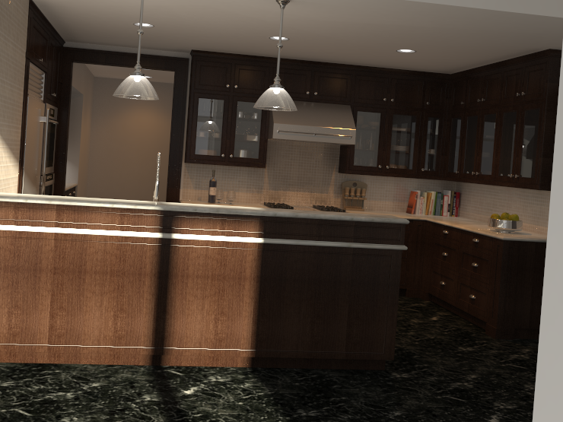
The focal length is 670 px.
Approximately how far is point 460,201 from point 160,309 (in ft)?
15.8

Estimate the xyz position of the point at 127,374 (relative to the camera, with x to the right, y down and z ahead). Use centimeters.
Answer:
(-99, 105, 436)

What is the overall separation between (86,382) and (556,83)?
15.2 feet

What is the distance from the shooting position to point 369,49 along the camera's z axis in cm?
654

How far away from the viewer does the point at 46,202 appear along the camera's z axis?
426 cm

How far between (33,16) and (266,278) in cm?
297

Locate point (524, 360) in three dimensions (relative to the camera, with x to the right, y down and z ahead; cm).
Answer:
(191, 118, 544)

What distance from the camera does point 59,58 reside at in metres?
7.09

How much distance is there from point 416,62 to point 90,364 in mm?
4646

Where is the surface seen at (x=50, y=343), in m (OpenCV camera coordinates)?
(-1.50, 0.86, 4.37)

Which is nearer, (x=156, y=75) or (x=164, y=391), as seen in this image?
(x=164, y=391)

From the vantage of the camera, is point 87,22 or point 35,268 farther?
point 87,22

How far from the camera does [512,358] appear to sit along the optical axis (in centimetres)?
548

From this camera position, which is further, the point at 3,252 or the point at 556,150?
the point at 3,252

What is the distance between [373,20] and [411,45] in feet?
3.47

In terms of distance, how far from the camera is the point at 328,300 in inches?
185

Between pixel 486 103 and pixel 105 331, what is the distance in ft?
15.2

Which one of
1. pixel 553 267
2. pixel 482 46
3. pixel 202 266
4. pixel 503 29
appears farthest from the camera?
pixel 482 46

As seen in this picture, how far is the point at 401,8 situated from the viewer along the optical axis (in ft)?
15.7

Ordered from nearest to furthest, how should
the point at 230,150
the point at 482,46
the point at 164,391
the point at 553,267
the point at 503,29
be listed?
the point at 553,267, the point at 164,391, the point at 503,29, the point at 482,46, the point at 230,150

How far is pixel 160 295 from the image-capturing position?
4.48 meters

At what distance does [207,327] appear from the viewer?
455 cm

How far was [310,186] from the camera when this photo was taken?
7996mm
